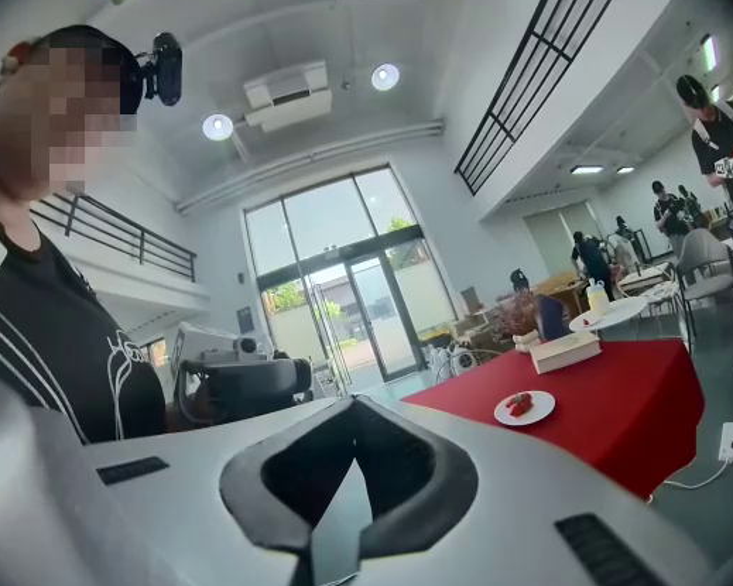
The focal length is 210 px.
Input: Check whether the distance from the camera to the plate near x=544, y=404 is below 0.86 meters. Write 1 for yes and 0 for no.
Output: 1
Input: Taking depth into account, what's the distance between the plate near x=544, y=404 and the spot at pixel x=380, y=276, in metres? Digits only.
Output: 3.50
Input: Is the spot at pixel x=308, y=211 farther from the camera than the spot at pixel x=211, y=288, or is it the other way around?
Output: spot at pixel x=308, y=211
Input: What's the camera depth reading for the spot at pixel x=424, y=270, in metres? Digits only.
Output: 3.86
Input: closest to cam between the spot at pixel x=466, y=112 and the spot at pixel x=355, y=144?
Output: spot at pixel x=466, y=112
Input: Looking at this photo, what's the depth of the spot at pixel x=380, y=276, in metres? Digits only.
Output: 3.83
